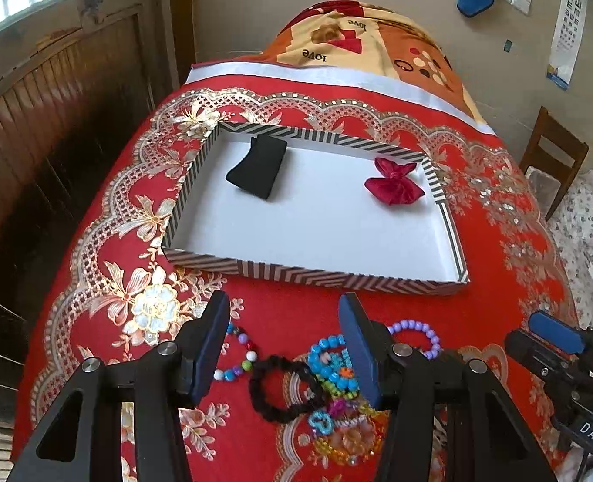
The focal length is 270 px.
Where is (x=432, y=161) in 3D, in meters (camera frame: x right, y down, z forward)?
(0.249, -0.142, 0.430)

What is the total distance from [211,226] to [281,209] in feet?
0.281

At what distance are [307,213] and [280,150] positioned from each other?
10.0 centimetres

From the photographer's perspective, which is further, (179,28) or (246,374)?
(179,28)

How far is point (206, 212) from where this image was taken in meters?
0.304

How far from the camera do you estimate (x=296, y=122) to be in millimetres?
414

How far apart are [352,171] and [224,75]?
1.023 ft

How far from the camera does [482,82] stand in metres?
0.622

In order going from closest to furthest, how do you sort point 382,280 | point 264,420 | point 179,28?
point 264,420
point 382,280
point 179,28

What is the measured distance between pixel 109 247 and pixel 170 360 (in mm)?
267

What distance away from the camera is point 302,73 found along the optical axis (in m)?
0.449

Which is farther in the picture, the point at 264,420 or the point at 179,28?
the point at 179,28

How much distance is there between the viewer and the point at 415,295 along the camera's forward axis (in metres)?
0.277

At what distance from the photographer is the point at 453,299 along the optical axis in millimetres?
279

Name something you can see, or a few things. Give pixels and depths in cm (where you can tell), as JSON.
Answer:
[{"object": "wooden slatted wall", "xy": [25, 146]}, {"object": "black pouch", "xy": [257, 166], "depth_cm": 31.8}, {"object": "folded patterned blanket", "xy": [365, 46], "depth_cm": 47.2}, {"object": "red satin bow", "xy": [393, 187], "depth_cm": 33.8}, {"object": "wooden chair", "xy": [557, 159]}, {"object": "purple bead bracelet", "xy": [414, 334]}]

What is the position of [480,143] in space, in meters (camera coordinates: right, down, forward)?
(0.412, -0.212, 0.468)

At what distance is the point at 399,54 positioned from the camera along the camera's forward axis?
0.515 metres

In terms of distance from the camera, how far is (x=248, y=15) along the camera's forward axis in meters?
0.568
